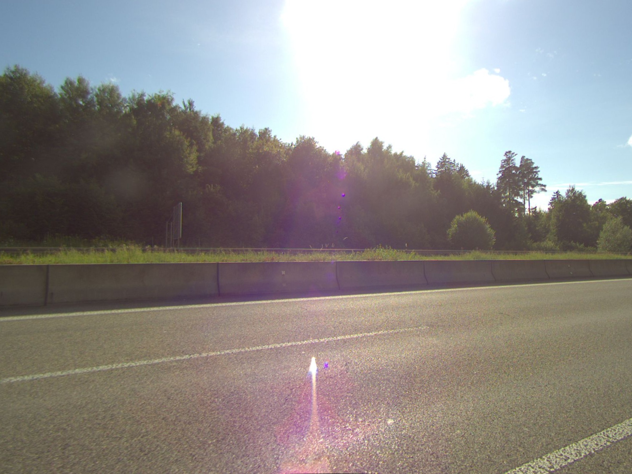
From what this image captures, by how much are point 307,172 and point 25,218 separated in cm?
3263

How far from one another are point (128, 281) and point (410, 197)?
57.7 m

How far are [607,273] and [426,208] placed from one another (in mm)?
52263

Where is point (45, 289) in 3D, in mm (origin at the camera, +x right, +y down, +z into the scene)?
(-5657, 1052, 8437)

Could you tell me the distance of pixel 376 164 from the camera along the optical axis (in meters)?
57.7

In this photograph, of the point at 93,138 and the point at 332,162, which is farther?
the point at 332,162

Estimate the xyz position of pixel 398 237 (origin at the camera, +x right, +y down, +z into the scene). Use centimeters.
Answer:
(1120, 10, 5233)

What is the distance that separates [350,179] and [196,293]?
4974 cm

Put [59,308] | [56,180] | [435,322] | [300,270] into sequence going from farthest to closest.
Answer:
1. [56,180]
2. [300,270]
3. [59,308]
4. [435,322]

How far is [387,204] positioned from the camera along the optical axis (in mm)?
58223

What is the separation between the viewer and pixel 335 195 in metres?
57.2

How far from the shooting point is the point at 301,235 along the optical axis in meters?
46.6

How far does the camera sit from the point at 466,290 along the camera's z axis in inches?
444

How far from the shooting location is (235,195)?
2003 inches

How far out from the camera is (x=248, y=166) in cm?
4952

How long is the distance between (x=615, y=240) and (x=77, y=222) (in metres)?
71.8

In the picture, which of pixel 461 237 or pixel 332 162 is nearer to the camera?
pixel 461 237

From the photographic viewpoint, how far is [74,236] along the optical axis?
32988 millimetres

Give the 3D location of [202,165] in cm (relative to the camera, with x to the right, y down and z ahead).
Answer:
(-1269, -769, 4449)

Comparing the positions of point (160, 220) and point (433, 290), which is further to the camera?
point (160, 220)

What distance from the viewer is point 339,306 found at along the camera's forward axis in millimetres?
8530

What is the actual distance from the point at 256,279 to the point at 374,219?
1768 inches

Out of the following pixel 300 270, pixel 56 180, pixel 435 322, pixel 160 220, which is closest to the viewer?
pixel 435 322
